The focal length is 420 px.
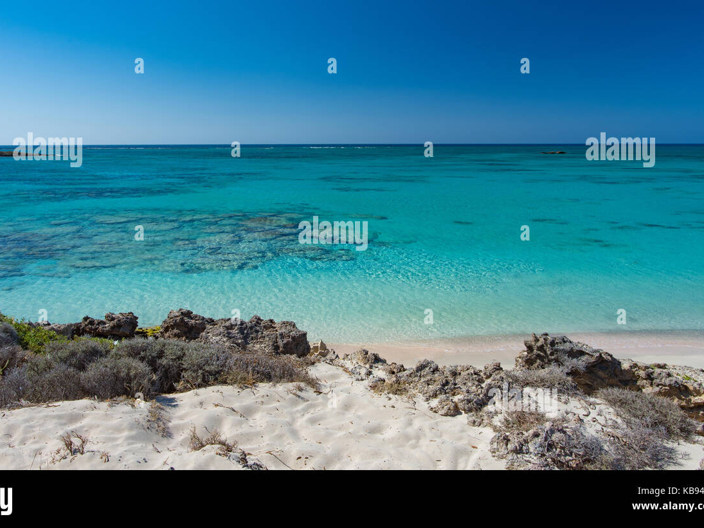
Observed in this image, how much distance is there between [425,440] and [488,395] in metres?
1.28

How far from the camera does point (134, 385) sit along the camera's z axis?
4.54 m

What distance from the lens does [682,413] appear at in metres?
4.62

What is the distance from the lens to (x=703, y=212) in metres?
22.7

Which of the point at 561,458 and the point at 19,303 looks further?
the point at 19,303

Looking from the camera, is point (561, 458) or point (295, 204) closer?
point (561, 458)

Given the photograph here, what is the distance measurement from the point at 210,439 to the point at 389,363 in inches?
136

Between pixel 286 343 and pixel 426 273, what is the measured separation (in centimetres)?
648

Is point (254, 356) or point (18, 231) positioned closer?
point (254, 356)

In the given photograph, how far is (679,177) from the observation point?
134 ft

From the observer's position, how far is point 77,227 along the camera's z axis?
57.7 feet

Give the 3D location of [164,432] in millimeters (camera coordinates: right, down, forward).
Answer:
(-1750, 1574, 3866)

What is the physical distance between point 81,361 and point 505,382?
17.0 ft

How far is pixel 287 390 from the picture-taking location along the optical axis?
5.10 m

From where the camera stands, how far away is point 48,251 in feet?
44.7

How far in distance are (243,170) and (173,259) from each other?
129ft

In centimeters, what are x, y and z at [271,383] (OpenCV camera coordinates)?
(-101, 150, 524)

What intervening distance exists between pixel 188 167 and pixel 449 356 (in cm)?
5463

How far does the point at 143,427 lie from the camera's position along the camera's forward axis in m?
3.88

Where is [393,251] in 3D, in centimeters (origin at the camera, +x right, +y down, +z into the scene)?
(139, -44, 1446)

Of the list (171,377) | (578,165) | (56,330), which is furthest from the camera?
(578,165)

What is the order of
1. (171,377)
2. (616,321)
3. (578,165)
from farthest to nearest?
1. (578,165)
2. (616,321)
3. (171,377)

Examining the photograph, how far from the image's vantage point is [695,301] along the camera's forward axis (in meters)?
10.2
